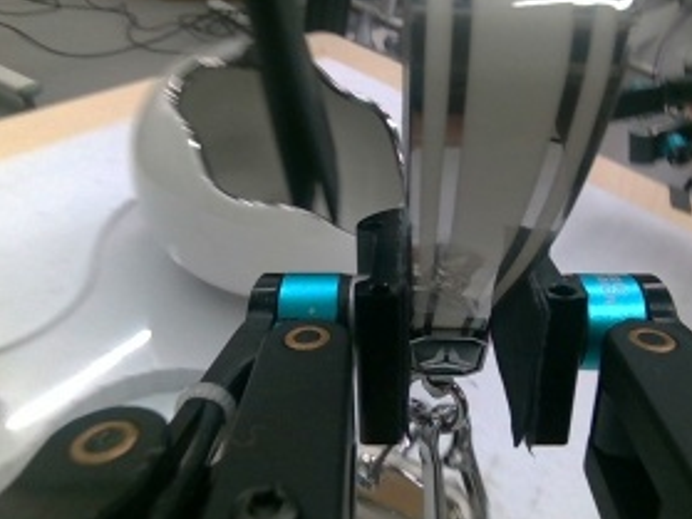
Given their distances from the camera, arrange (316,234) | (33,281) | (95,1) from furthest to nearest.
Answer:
1. (95,1)
2. (33,281)
3. (316,234)

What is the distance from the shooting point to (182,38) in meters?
2.087

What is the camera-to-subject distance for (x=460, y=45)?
56 mm

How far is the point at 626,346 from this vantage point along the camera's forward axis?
68 millimetres

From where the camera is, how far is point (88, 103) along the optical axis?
1.485 ft

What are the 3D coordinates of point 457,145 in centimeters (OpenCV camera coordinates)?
(1.3, -1.4, 6.4)

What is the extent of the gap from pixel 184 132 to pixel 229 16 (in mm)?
2338

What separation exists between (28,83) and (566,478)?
169.7cm

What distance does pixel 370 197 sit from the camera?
0.273 meters

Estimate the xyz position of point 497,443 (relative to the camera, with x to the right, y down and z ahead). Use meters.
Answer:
(0.073, 0.089, 0.255)

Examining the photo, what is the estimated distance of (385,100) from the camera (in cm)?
52.0

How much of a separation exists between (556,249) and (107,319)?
29.1 cm

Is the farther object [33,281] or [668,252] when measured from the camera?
[668,252]

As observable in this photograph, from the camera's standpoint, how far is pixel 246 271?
0.780 ft

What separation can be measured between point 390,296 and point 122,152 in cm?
34.8

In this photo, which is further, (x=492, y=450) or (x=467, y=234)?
(x=492, y=450)

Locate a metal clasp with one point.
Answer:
[440,448]

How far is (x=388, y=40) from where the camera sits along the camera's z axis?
219.9cm
